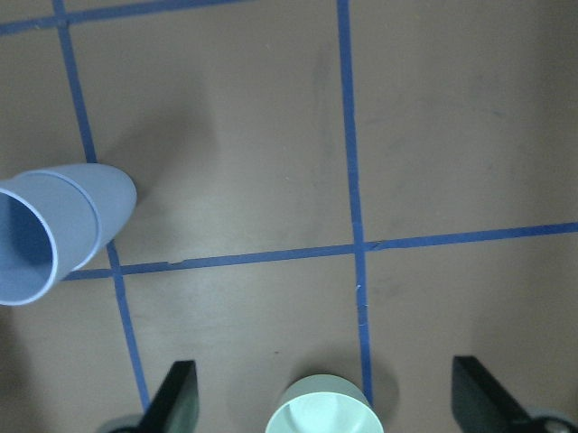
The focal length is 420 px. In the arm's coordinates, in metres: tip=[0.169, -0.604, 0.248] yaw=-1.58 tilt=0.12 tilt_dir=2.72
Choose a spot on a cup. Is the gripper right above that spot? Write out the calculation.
Cup: at (63, 212)
Where the gripper would land: (316, 224)
Offset right in the image ≈ -0.168 m
Offset up in the image ≈ 0.038 m
Image right, in the arm's axes = (cos(yaw), sin(yaw)) = (cos(-1.58), sin(-1.58)) = (-0.009, -1.000)
Image up, in the arm's axes = (-sin(yaw), cos(yaw)) = (1.000, -0.009)
Move = offset right * image right + offset up * image up = -0.168 * (-0.009, -1.000) + 0.038 * (1.000, -0.009) = (0.040, 0.168) m
Target = tip + move = (0.169, -0.604) + (0.040, 0.168) = (0.209, -0.436) m
Length of the move = sqrt(0.040^2 + 0.168^2) = 0.173 m
Lined up (within 0.02 m)? 0.173 >= 0.02, so no
